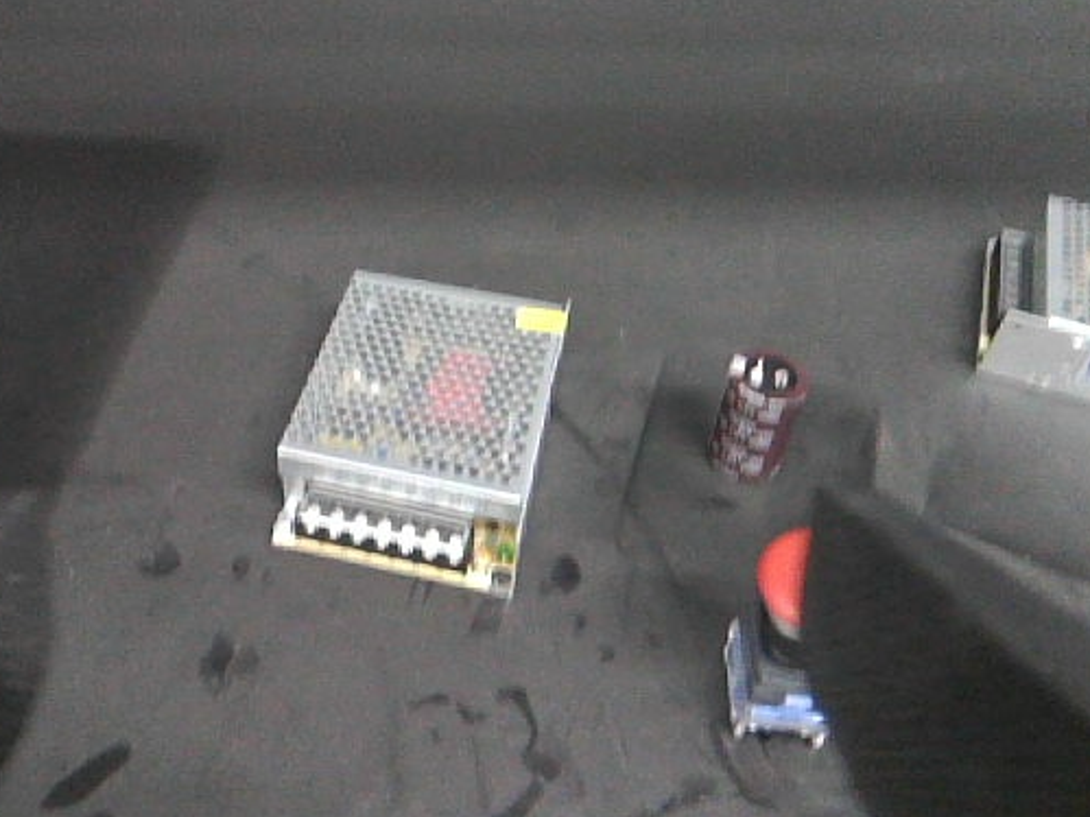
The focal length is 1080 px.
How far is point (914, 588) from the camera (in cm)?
9.8
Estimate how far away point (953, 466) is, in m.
0.461
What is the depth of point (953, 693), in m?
0.092
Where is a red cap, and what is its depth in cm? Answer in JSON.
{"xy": [785, 560], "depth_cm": 33.8}
